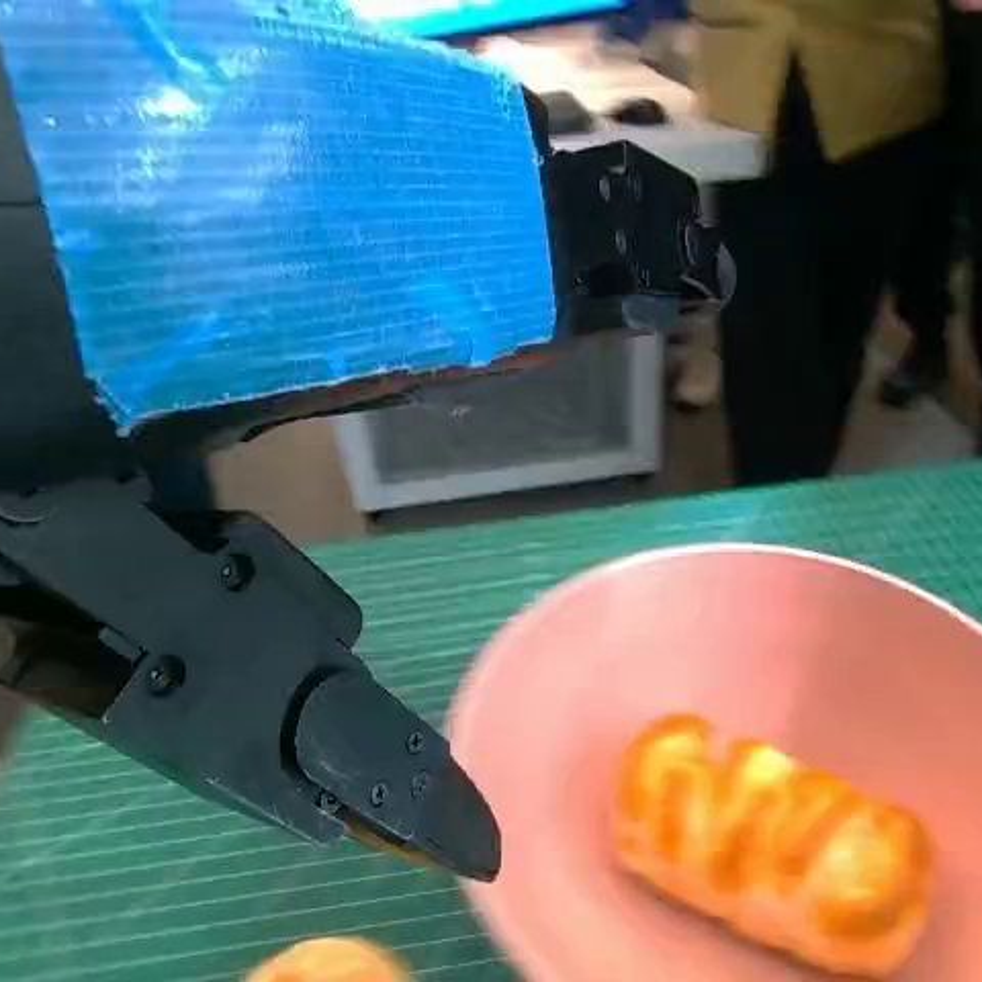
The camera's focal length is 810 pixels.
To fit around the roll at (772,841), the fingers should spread 6 centimeters.
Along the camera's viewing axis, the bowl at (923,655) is 30 centimeters out.
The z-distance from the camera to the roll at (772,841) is 26 centimeters.
